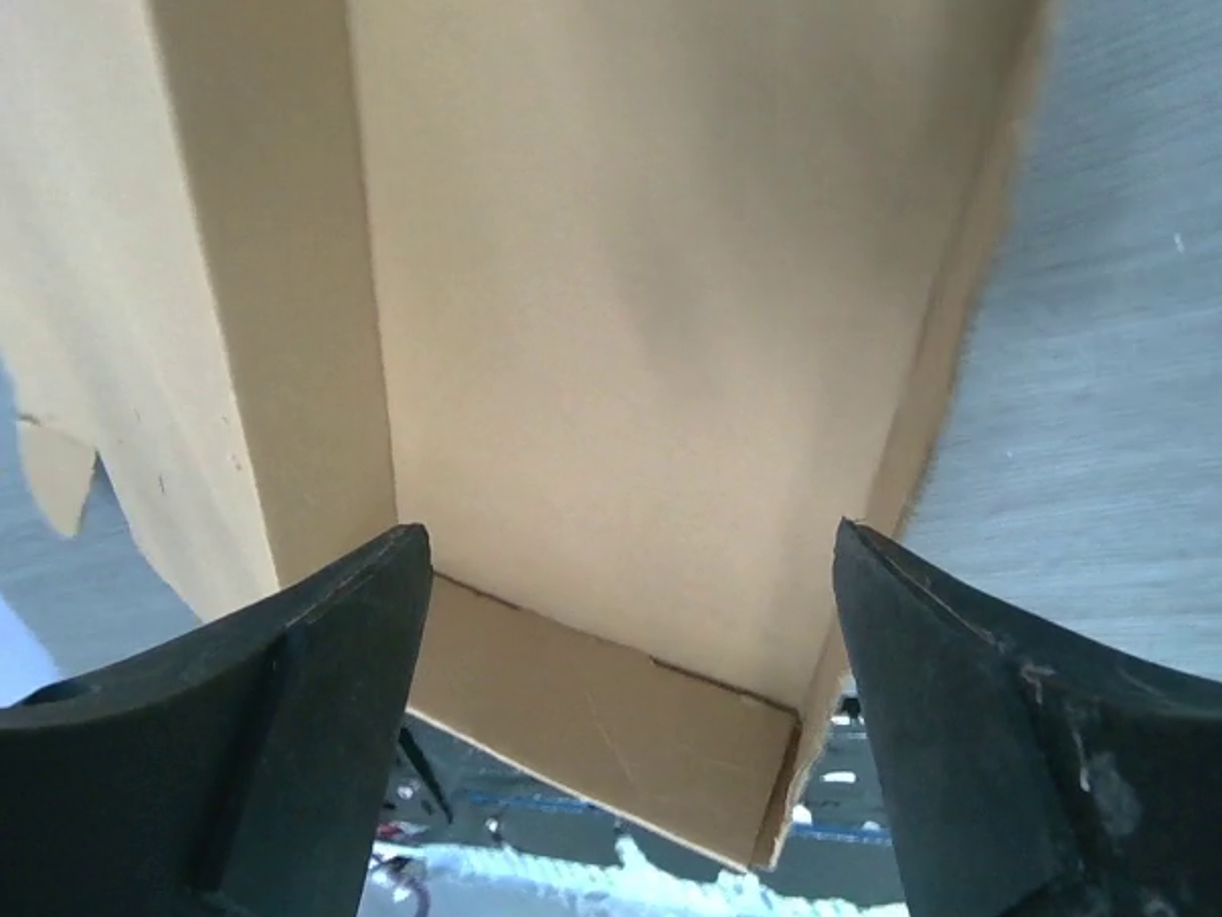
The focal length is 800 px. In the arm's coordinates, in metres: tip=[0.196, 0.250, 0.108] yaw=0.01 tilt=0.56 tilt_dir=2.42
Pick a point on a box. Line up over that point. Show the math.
Box: at (573, 258)
Where the gripper would land: (773, 354)
Error right in the image: about -0.063 m
Error up in the image: about 0.021 m
Image right, in the arm's axes = (cos(yaw), sin(yaw)) = (cos(0.01), sin(0.01)) = (1.000, 0.010)
Image up, in the arm's axes = (-sin(yaw), cos(yaw)) = (-0.010, 1.000)
Move = error right * image right + error up * image up = -0.063 * (1.000, 0.010) + 0.021 * (-0.010, 1.000) = (-0.063, 0.020) m
Target = tip + move = (0.196, 0.250) + (-0.063, 0.020) = (0.133, 0.270) m
Distance to move = sqrt((-0.063)^2 + 0.020^2) = 0.066 m
Lined up before moving (within 0.02 m)? 0.066 >= 0.02, so no
